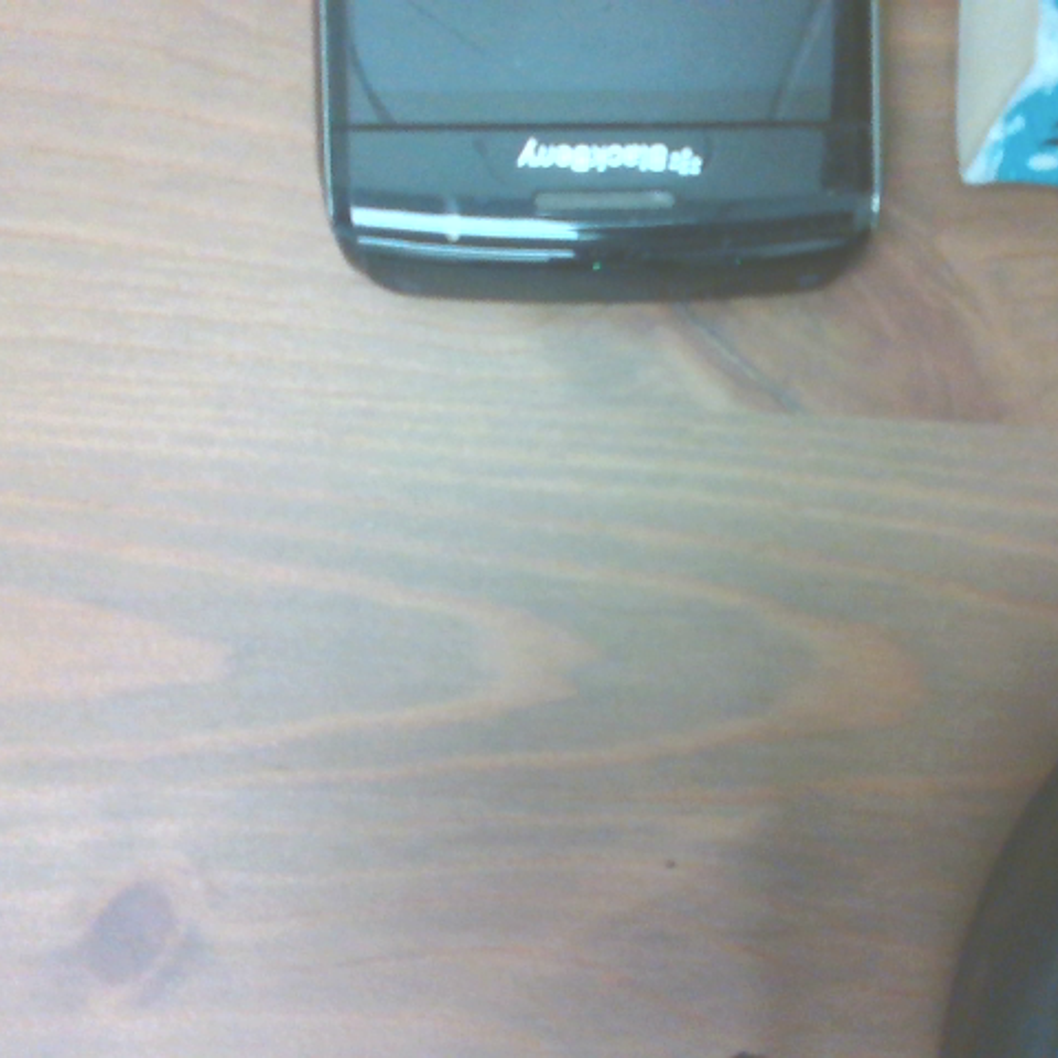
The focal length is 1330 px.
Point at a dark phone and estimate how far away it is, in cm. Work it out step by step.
Pixel: (525, 148)
Edge pixels: (322, 149), (878, 149)
Size in the image = 878 - 322 = 556 px
Real size: about 5.8 cm
Distance = focal length * real size / size in the image = 1330 * 5.8 / 556 = 13.9 cm
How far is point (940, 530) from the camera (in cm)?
15.4
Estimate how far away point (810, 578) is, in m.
0.15
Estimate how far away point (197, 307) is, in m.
0.15
